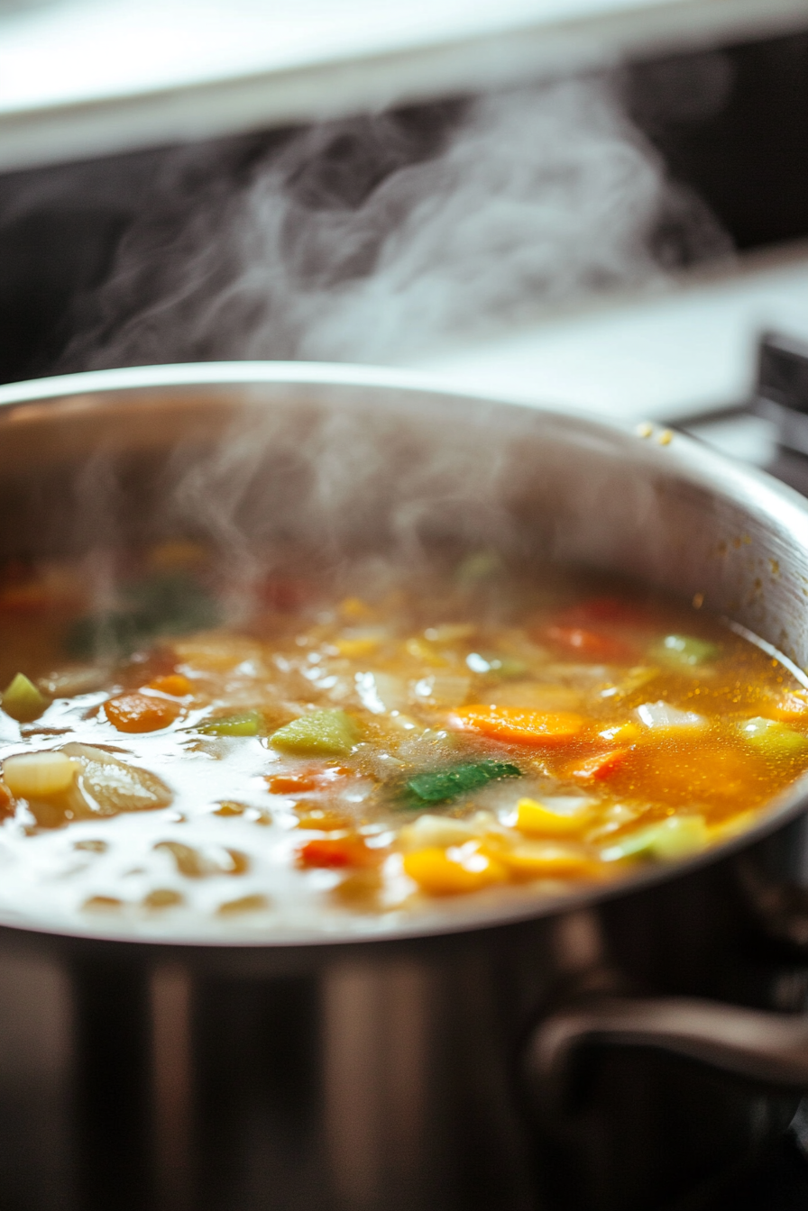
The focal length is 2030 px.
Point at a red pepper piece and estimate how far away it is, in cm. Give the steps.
Location: (589, 644)
Edge pixels: (544, 632), (635, 655)
Size in pixels = √((635 − 544)² + (655 − 632)²) = 94 px
Real size ≈ 2.7 cm
Distance from the camera = focal length × real size ÷ size in pixels = 2030 × 2.7 ÷ 94 = 58.3 cm
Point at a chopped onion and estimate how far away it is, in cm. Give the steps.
Location: (115, 782)
Edge pixels: (62, 751), (166, 806)
Size in pixels = √((166 − 62)² + (806 − 751)²) = 118 px
Real size ≈ 2.8 cm
Distance from the camera = focal length × real size ÷ size in pixels = 2030 × 2.8 ÷ 118 = 48.2 cm
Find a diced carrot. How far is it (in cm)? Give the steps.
Location: (518, 724)
Edge pixels: (450, 717), (582, 729)
Size in pixels = √((582 − 450)² + (729 − 717)²) = 133 px
Real size ≈ 3.4 cm
Distance from the camera = focal length × real size ÷ size in pixels = 2030 × 3.4 ÷ 133 = 51.9 cm
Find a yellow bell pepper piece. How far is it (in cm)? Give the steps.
Location: (454, 869)
Edge pixels: (404, 867), (507, 871)
Size in pixels = √((507 − 404)² + (871 − 867)²) = 103 px
Real size ≈ 2.2 cm
Distance from the camera = focal length × real size ÷ size in pixels = 2030 × 2.2 ÷ 103 = 43.4 cm
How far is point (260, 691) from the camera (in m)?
0.546
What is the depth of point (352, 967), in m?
0.361
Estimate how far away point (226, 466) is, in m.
0.614
